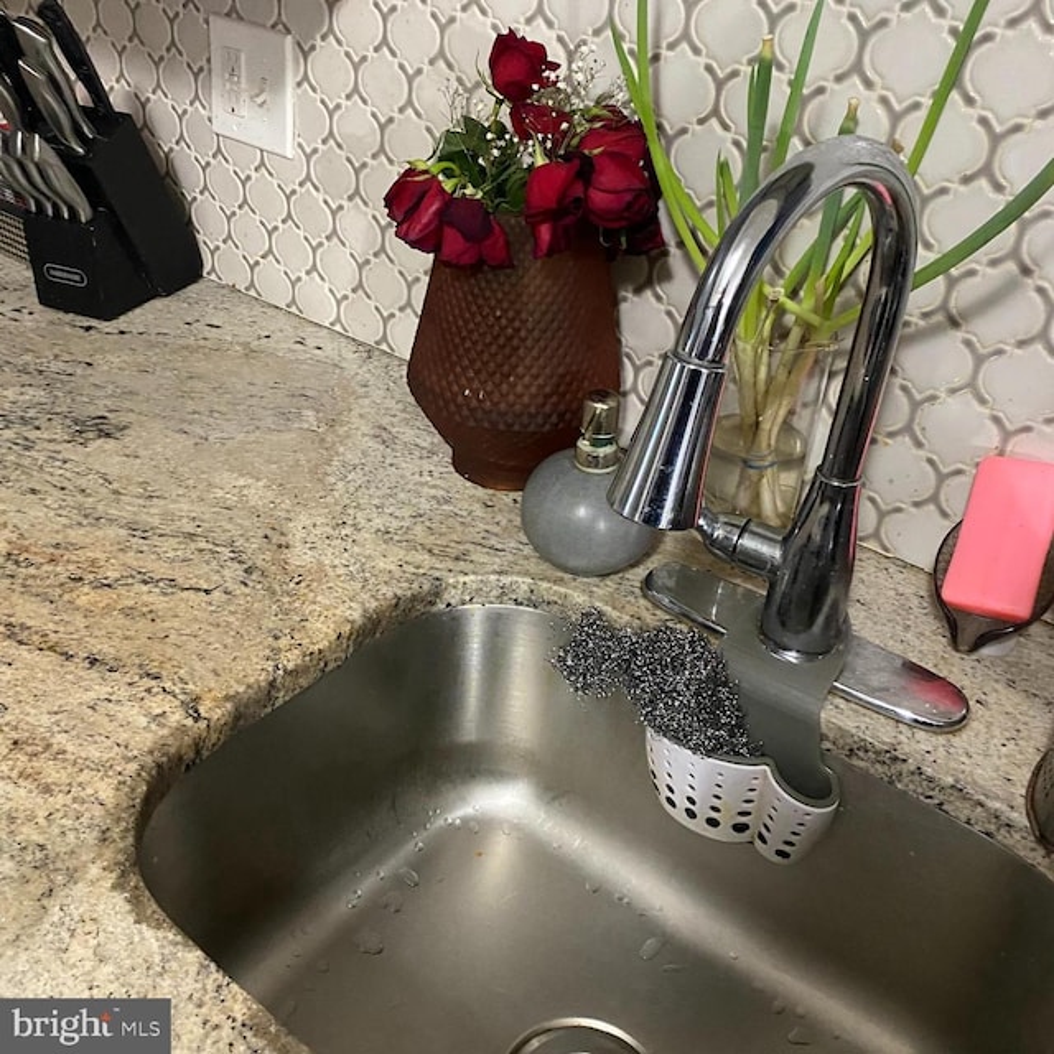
### Does the terracotta vase near (516,354) stretch wider than 0.2m?
no

### Between the black knife block and the faucet base plate near (860,656), which is at greater depth?
the black knife block

### Does the chrome soap dispenser stretch wider than 0.16m?
no

